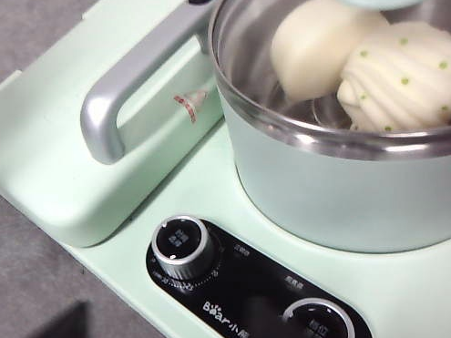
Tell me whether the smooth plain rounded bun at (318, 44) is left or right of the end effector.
Right
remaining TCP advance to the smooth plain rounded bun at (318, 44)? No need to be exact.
5 inches
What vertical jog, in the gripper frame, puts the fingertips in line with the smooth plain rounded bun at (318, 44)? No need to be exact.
Up 3 inches
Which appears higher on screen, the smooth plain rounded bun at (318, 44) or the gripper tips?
The smooth plain rounded bun at (318, 44)
